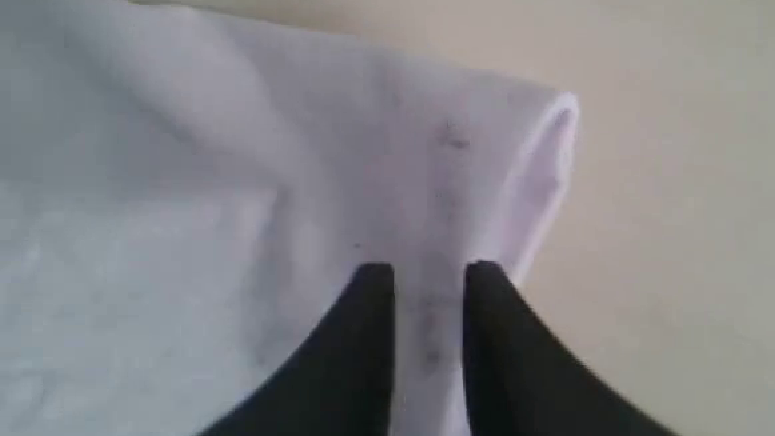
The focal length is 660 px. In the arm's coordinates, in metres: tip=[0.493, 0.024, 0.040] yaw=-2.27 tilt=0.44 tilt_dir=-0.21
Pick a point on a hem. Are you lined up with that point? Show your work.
Hem: pixel (558, 118)
Where the gripper would land: (473, 259)
Error right in the picture ≈ 0.022 m
Error up in the picture ≈ 0.039 m
Picture right, in the arm's axes = (cos(yaw), sin(yaw)) = (cos(-2.27), sin(-2.27)) = (-0.644, -0.765)
Picture up, in the arm's axes = (-sin(yaw), cos(yaw)) = (0.765, -0.644)
Move = error right × picture right + error up × picture up = 0.022 × (-0.644, -0.765) + 0.039 × (0.765, -0.644) = (0.016, -0.042) m
Target = tip + move = (0.493, 0.024) + (0.016, -0.042) = (0.509, -0.018) m
Length of the move = √(0.016² + (-0.042)²) = 0.045 m
Lined up (within 0.02 m)? 0.045 ≥ 0.02, so no
